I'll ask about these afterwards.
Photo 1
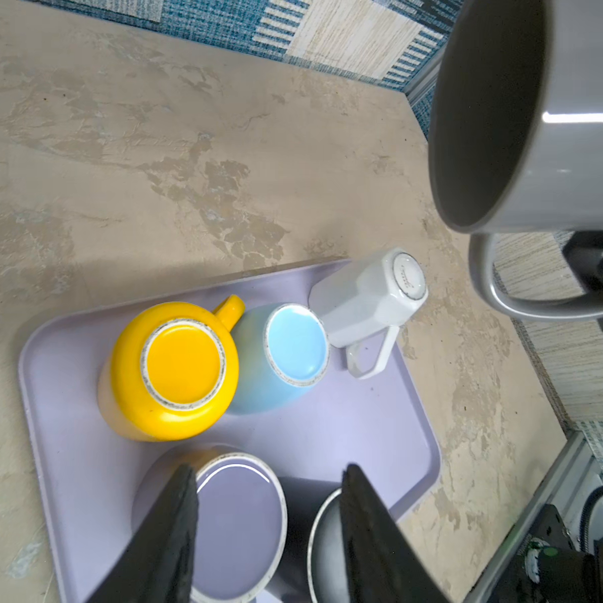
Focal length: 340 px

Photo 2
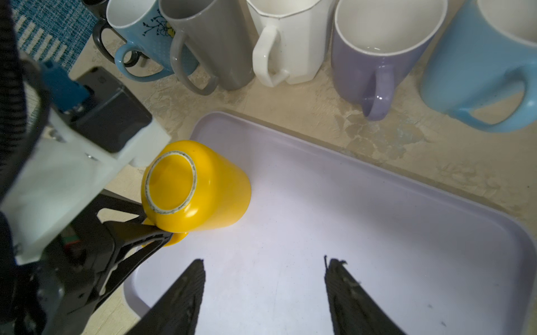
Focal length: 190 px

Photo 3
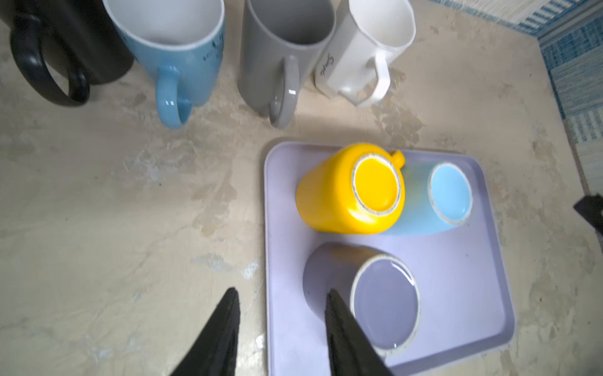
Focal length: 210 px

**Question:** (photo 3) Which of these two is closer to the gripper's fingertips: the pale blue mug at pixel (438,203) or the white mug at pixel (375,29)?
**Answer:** The pale blue mug.

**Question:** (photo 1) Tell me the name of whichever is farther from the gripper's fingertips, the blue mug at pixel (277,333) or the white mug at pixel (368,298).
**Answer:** The white mug.

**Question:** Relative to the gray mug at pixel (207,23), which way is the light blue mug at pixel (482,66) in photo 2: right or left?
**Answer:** Right.

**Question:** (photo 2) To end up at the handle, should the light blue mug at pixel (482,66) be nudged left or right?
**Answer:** Left.

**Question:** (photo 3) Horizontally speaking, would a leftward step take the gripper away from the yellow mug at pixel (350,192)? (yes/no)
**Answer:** Yes.

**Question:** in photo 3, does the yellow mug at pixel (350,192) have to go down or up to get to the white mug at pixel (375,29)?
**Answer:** Up.

